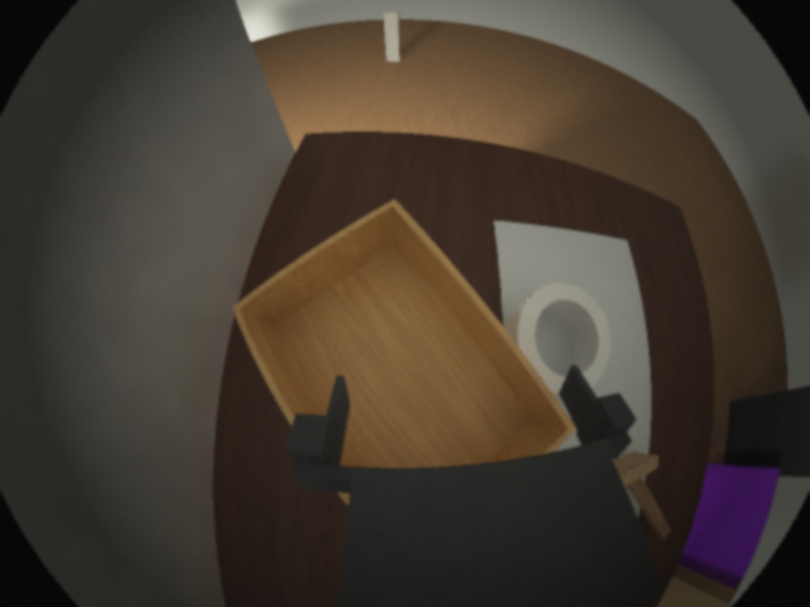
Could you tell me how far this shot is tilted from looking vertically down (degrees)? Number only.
17

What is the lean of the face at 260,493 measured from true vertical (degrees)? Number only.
90

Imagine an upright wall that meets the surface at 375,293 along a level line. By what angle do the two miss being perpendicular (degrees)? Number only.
0

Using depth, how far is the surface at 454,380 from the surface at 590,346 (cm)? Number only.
15

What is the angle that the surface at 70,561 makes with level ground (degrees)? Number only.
90

